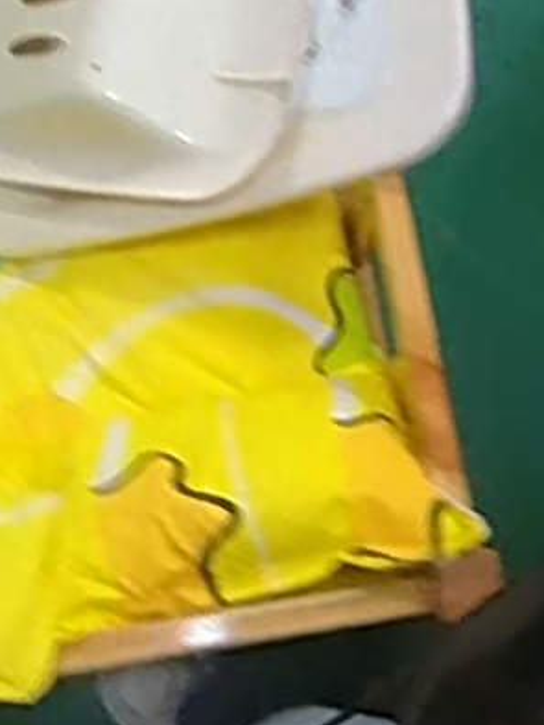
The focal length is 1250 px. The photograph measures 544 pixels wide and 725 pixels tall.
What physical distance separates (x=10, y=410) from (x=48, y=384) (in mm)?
42

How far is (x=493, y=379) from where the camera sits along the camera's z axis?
1.594 m

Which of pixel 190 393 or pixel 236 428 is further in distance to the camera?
pixel 190 393

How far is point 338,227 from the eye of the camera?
1.216 meters

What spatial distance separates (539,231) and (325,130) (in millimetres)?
622

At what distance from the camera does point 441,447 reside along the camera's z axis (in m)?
1.025

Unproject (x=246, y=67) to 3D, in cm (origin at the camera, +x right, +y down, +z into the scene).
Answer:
(-2.3, -26.0, 108.3)

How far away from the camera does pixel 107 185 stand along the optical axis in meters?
1.116

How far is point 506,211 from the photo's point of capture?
5.337ft

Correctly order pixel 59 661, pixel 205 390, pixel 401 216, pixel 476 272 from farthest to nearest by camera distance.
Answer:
pixel 476 272
pixel 205 390
pixel 401 216
pixel 59 661

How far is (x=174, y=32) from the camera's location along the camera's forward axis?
108.8 centimetres

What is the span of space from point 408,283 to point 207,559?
0.280 m

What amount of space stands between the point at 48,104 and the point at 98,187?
3.57 inches

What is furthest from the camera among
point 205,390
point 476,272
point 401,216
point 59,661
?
point 476,272

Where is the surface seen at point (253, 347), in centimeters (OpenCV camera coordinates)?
(-1.7, -1.5, 117.1)

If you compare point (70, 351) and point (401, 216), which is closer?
point (401, 216)

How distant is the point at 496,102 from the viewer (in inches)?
65.46

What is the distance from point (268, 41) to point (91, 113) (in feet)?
0.562

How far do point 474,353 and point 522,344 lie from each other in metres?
0.064

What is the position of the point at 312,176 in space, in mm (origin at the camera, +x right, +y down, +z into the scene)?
(36, -165, 1094)

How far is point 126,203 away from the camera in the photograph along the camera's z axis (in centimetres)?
112.7

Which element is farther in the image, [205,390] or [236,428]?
[205,390]

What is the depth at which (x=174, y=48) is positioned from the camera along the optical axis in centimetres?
108.7
